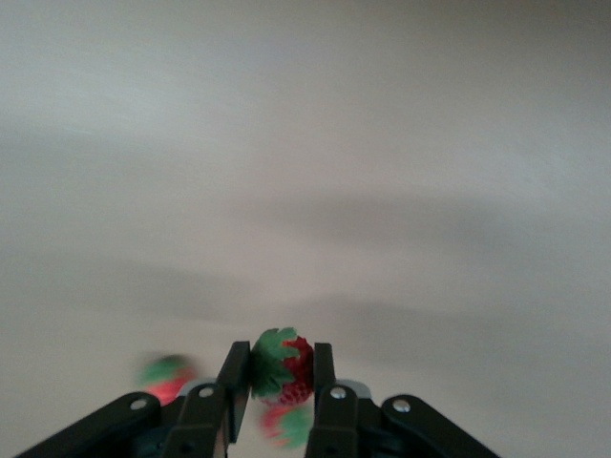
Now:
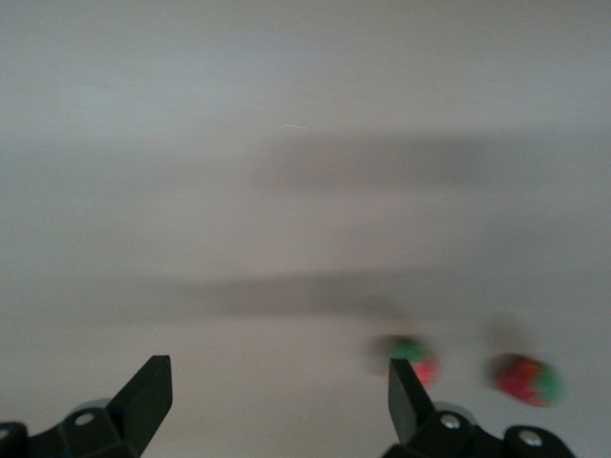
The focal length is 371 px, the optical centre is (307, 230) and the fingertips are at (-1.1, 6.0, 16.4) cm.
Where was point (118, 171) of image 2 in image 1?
out of view
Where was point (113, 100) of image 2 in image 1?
out of view
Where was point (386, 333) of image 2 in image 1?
[153, 350]
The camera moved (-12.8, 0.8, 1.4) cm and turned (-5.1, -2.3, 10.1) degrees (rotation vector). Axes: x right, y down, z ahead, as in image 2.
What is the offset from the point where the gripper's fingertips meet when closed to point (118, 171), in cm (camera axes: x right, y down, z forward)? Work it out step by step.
Same point in image 1: out of view, so can't triangulate
Depth ≈ 22.4 cm
Right of the camera = (x − centre x) × depth ÷ focal length = (118 − 307) × 22.4 ÷ 371 = -11.4 cm
Down from the camera = (y − centre y) × depth ÷ focal length = (171 − 230) × 22.4 ÷ 371 = -3.6 cm
From the fingertips = (right, down, depth) − fingertips = (-11.4, -3.6, 22.4) − (-1.1, 6.0, 16.4) = (-10.3, -9.6, 6.0) cm
Would closing now pinch that exact spot? no
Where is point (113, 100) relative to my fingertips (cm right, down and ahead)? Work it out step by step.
Same point in image 1: out of view, so can't triangulate
Depth ≈ 21.2 cm
Right of the camera ≈ -11.3 cm
Down from the camera ≈ -7.5 cm
From the fingertips = (right, down, depth) − fingertips = (-11.3, -7.5, 21.2) − (-1.1, 6.0, 16.4) = (-10.2, -13.5, 4.8) cm
Would closing now pinch that exact spot? no
